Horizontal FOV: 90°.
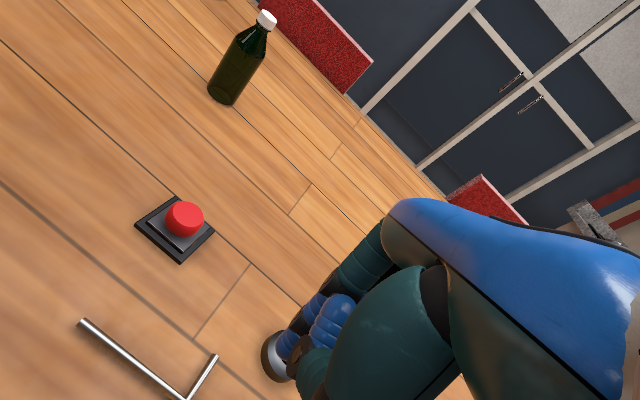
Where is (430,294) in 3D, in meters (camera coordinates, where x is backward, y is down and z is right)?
(-0.079, 0.023, 0.027)

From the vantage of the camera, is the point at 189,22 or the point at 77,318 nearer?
the point at 77,318

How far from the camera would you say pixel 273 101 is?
2.481 ft

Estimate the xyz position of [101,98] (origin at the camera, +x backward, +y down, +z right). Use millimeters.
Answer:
(-442, -140, -302)

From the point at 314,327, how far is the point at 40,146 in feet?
1.293

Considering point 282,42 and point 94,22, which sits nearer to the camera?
point 94,22

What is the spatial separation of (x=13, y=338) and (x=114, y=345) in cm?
7.1

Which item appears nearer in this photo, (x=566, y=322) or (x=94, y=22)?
(x=566, y=322)

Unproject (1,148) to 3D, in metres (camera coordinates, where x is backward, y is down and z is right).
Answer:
(-0.326, -0.053, -0.325)

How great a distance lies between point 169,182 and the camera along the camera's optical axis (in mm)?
435

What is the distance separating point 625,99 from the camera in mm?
2537

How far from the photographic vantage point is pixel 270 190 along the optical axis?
562 mm

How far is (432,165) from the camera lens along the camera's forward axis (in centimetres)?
338.7

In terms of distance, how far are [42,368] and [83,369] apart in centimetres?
2.8

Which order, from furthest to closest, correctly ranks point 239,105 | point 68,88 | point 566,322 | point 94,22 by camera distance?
1. point 239,105
2. point 94,22
3. point 68,88
4. point 566,322

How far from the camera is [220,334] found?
36.2cm

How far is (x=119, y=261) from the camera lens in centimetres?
33.7

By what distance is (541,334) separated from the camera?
53 mm

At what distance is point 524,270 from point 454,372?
0.108 ft

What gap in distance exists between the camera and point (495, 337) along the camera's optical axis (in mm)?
59

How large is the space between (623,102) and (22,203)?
3.602m

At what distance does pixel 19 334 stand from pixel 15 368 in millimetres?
26

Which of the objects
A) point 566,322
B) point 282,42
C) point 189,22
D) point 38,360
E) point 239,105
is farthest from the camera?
point 282,42
